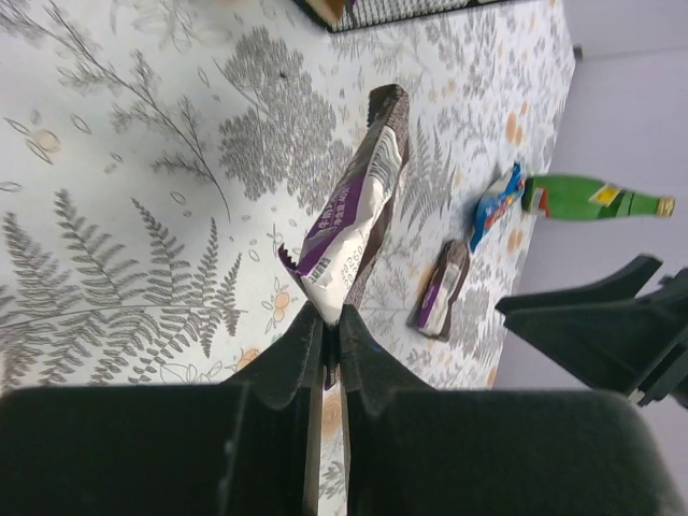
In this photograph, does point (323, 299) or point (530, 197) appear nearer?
point (323, 299)

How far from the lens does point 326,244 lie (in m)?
0.13

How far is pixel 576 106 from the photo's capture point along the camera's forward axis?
77.7 cm

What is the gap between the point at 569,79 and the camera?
73.8 centimetres

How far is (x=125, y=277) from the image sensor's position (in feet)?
0.63

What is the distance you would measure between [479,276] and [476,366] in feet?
0.52

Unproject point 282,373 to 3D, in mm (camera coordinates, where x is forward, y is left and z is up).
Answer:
(84, 11, -22)

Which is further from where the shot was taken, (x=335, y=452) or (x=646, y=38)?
(x=646, y=38)

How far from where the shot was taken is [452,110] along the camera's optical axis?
40.9cm

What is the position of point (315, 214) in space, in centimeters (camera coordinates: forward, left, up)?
(28.4, 1.3, 3.2)

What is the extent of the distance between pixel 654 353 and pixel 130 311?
0.30 metres

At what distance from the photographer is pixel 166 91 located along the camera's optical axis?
188 millimetres

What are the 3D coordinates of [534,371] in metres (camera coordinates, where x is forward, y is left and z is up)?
(0.752, -0.358, -0.196)

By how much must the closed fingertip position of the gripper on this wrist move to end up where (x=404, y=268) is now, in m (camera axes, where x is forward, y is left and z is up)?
(0.248, -0.066, 0.012)

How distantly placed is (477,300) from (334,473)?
1.038 feet

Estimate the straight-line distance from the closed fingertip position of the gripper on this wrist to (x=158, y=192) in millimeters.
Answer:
106

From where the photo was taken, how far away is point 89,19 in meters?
0.16

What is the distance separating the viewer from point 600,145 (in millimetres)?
744

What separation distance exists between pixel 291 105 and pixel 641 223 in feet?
2.28

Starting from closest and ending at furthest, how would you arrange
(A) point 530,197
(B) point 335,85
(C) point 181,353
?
(C) point 181,353 < (B) point 335,85 < (A) point 530,197

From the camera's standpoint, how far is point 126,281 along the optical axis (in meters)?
0.19

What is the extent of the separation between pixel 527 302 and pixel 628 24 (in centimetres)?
61.5

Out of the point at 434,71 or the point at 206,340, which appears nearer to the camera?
the point at 206,340

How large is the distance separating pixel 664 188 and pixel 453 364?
47.7cm

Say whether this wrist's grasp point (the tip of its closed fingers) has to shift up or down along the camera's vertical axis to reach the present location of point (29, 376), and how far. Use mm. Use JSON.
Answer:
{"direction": "down", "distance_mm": 28}

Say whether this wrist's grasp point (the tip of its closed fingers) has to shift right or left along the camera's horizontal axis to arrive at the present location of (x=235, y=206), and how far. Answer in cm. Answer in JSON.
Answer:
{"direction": "left", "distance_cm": 5.3}

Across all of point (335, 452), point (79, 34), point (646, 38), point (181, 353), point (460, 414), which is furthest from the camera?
point (646, 38)
